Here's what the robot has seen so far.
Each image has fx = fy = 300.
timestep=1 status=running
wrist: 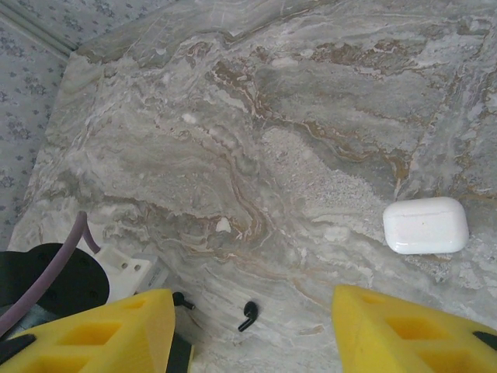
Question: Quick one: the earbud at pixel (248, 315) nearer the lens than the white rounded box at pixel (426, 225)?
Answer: No.

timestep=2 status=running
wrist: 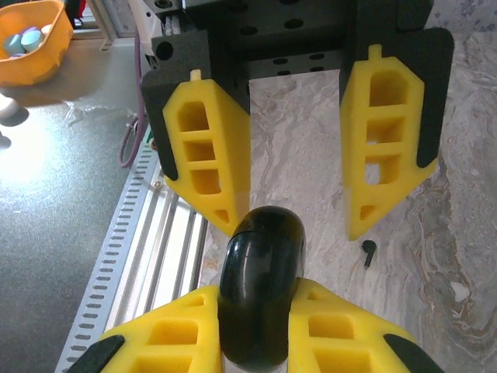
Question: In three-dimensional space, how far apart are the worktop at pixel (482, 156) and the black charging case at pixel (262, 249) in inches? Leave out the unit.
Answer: 19.2

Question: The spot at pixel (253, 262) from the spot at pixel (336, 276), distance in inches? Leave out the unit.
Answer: 11.9

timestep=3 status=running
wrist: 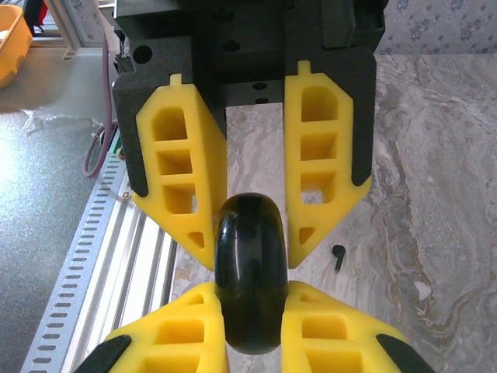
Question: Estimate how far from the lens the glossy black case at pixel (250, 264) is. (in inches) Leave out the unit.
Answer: 3.0

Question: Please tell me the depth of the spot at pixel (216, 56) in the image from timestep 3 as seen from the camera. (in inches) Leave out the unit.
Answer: 4.5

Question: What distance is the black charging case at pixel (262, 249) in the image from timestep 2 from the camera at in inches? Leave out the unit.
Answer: 3.1

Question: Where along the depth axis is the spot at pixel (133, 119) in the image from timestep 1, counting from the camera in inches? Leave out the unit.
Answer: 20.3

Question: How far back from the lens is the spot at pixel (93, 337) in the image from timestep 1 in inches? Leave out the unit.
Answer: 2.9

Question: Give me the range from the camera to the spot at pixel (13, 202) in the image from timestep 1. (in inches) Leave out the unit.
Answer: 26.2

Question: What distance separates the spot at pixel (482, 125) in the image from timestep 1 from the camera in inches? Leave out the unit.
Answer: 10.1

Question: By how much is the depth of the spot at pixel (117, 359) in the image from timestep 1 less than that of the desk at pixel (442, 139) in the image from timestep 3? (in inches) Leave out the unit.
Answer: 17.5

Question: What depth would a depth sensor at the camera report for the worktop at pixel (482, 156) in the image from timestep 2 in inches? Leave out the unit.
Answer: 16.9

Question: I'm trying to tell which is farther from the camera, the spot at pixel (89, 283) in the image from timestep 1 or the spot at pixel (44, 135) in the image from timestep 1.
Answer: spot at pixel (44, 135) in the image from timestep 1

